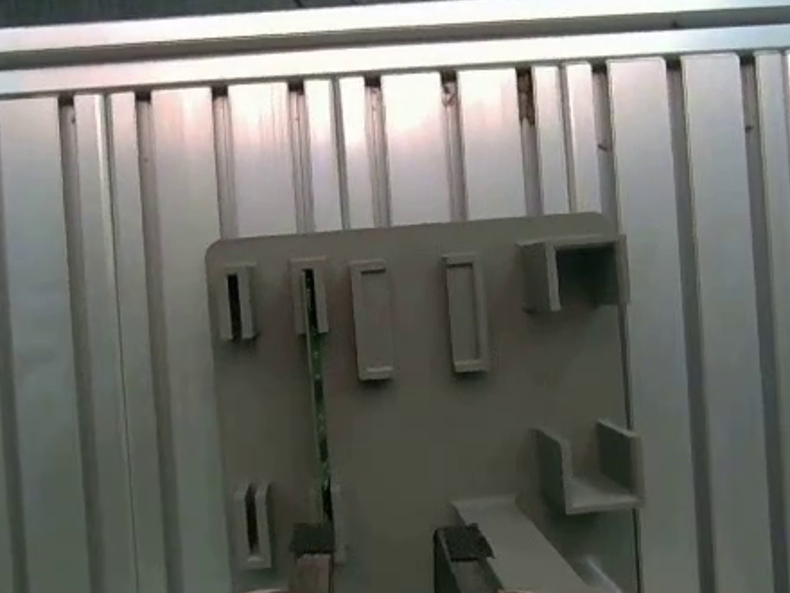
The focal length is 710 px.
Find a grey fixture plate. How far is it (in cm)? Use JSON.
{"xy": [453, 351], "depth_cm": 35.5}
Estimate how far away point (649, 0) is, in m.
0.370
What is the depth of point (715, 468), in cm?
37.0
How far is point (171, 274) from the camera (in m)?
0.369
